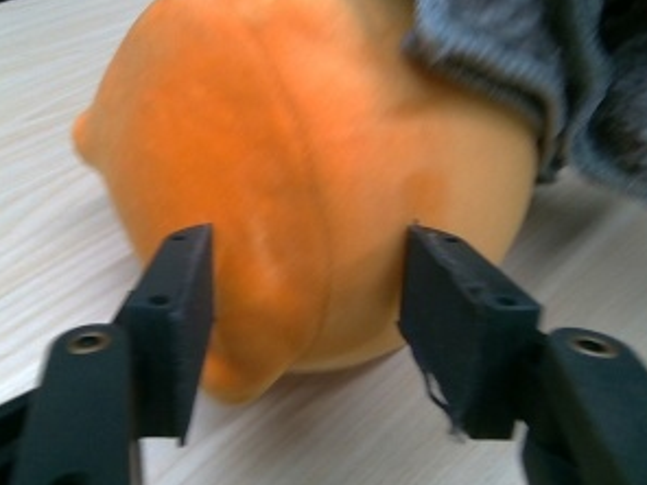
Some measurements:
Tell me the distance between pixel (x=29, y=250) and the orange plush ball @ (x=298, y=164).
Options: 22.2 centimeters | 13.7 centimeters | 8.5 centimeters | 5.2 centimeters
13.7 centimeters
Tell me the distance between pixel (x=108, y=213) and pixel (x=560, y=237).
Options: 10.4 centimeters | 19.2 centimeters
19.2 centimeters
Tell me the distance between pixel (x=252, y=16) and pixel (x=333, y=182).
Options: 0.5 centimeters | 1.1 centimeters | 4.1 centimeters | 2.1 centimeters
4.1 centimeters
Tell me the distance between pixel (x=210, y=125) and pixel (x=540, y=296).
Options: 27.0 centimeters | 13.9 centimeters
13.9 centimeters
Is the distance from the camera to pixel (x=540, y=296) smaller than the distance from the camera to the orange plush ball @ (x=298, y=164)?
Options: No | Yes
No
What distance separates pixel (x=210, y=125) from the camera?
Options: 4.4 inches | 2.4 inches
4.4 inches
